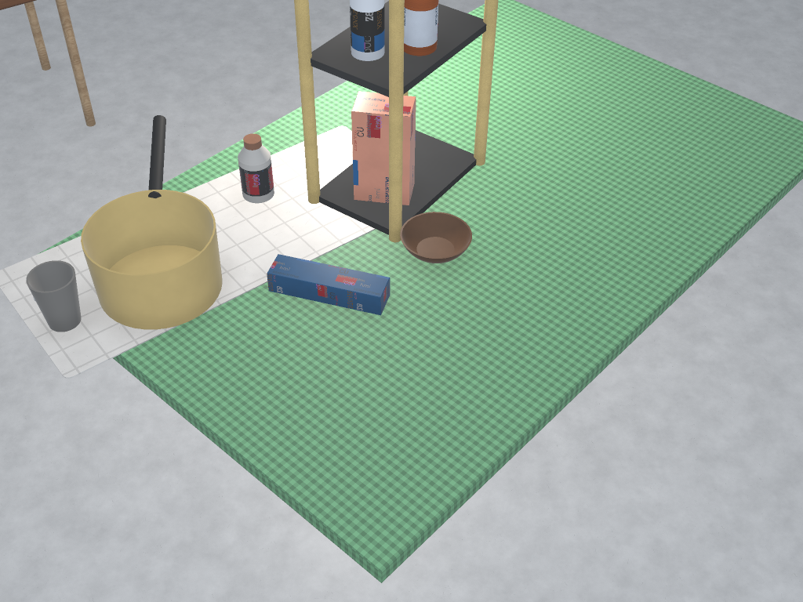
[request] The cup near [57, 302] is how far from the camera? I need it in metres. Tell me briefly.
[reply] It's roughly 1.48 m from the lens.
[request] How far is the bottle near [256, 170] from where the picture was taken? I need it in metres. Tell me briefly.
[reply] I'd say 1.71 m.
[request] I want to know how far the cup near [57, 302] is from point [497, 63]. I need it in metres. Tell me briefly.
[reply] 1.06 m or so.
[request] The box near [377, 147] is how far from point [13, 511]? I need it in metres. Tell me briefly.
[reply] Close to 1.09 m.
